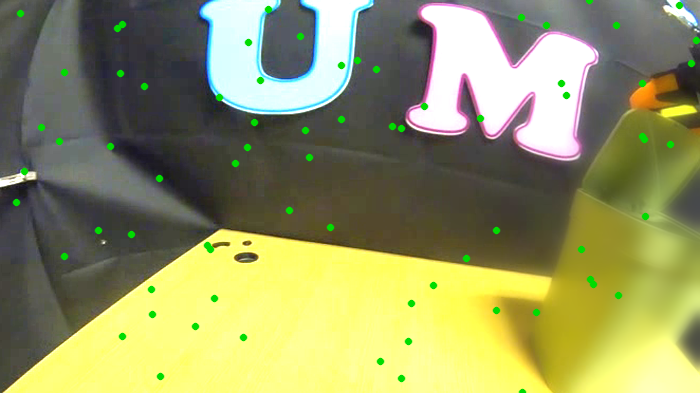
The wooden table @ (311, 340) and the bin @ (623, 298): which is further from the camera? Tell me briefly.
The wooden table lies farther out.
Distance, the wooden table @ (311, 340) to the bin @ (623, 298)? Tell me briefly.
It's about 42.4 centimeters.
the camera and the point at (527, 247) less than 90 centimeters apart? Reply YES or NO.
YES
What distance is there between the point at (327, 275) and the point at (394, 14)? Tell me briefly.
Somewhere around 60.0 centimeters.
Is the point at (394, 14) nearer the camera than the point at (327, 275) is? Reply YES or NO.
YES
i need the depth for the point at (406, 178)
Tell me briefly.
The point at (406, 178) sits about 66.6 centimeters away.
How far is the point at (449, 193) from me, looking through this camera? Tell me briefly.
Depth: 66.2 centimeters.
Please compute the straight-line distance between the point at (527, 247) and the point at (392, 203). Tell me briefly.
Best guess: 31.3 centimeters.
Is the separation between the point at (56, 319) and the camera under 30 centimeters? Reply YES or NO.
NO
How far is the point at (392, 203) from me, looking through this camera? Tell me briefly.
69.5 centimeters or so.
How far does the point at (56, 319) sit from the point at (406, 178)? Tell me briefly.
approx 91.8 centimeters
